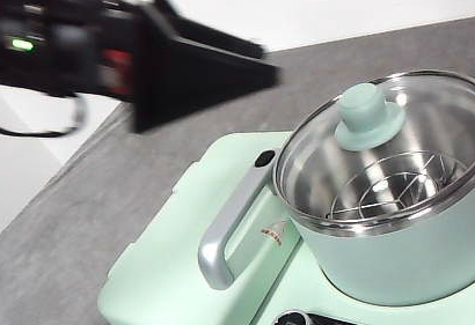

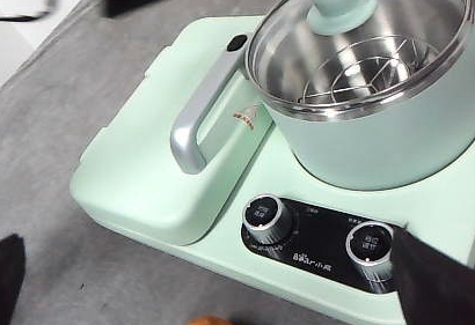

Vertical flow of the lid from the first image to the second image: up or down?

Up.

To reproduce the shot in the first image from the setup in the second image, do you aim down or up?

Up.

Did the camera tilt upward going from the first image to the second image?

No.

